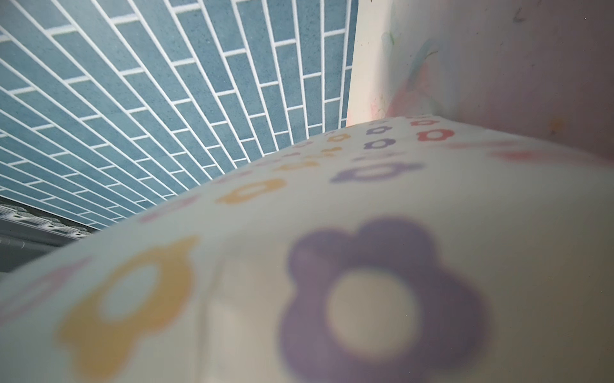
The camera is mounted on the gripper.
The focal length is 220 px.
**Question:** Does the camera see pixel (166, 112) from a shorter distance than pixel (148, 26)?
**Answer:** Nope.

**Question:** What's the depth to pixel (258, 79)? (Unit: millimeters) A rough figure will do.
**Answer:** 392 mm.

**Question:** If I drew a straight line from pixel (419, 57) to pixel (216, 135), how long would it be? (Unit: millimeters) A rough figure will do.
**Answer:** 424 mm.

